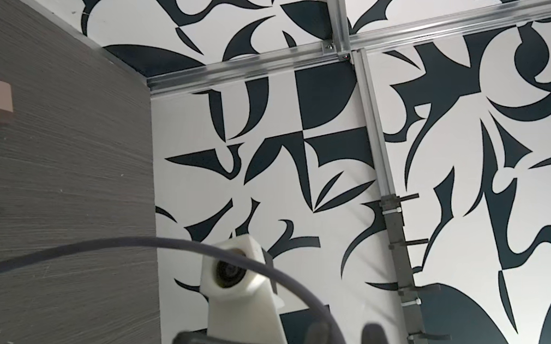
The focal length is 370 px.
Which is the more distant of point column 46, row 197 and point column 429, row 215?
point column 429, row 215
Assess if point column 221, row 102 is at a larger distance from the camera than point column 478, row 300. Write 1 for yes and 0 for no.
1
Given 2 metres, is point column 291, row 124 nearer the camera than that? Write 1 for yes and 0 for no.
1
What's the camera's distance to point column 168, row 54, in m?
0.771
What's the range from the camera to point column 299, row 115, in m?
0.789
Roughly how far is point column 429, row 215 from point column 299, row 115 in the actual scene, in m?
0.332
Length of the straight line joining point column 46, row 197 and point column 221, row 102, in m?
0.397
